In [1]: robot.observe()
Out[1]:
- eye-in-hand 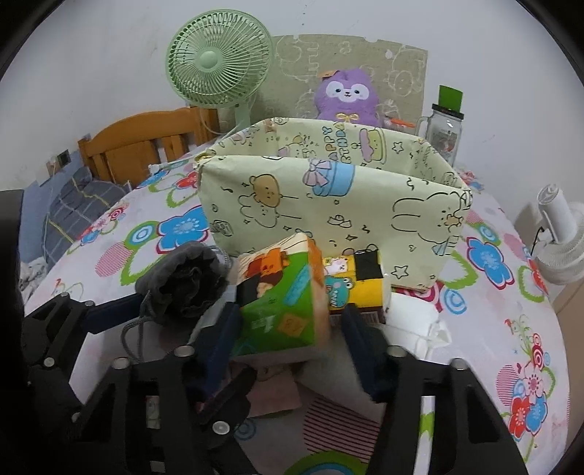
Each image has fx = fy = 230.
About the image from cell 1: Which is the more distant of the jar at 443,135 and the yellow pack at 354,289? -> The jar.
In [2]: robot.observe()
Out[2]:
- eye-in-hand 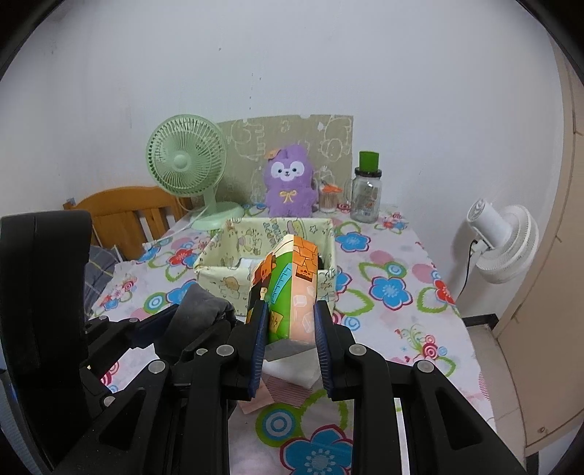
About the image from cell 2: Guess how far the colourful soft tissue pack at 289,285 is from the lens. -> It's about 12.3cm away.
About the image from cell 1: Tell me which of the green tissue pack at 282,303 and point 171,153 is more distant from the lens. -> Point 171,153 is farther.
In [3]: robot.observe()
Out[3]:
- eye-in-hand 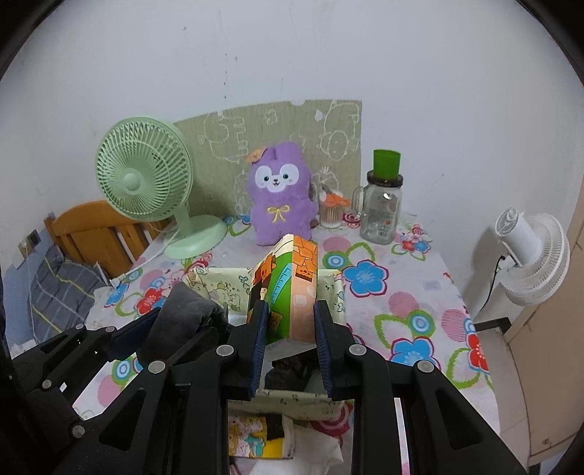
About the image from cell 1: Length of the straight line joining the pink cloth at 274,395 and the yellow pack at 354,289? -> Best guess: 8.0cm.
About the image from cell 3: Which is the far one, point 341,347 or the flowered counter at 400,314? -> The flowered counter at 400,314 is further away.
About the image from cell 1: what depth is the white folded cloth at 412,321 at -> 12.6cm.
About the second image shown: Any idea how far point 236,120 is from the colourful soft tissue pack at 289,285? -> That's roughly 65.5cm.
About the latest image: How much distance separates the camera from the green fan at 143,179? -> 31.4cm or so.
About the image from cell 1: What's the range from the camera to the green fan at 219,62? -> Roughly 27.5cm from the viewpoint.
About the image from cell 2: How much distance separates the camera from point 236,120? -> Around 59.8cm.
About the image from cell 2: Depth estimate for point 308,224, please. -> I'd say 40.1cm.
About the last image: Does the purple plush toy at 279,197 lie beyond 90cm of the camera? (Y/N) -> N
